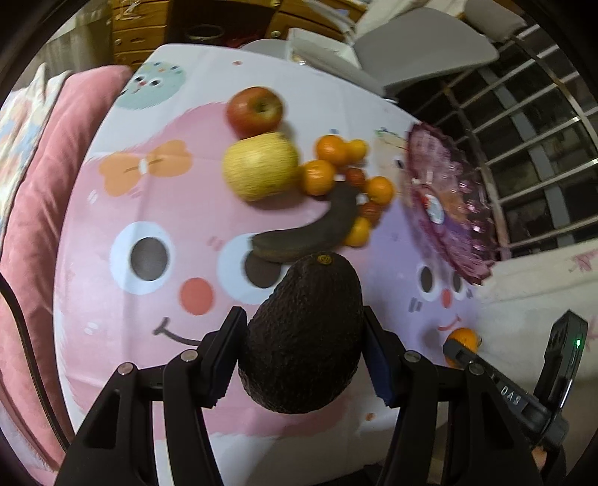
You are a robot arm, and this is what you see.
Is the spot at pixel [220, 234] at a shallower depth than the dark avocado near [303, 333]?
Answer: no
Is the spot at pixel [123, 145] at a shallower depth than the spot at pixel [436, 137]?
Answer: yes
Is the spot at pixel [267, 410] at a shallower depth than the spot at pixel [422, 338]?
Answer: yes
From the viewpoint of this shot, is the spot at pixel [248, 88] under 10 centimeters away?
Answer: no
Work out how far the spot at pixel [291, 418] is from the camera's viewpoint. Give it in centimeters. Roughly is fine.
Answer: roughly 20 centimeters
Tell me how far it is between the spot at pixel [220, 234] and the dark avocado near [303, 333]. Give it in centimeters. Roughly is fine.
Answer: roughly 16 centimeters
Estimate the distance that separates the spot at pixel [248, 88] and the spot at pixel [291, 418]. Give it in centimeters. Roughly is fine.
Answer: roughly 35 centimeters
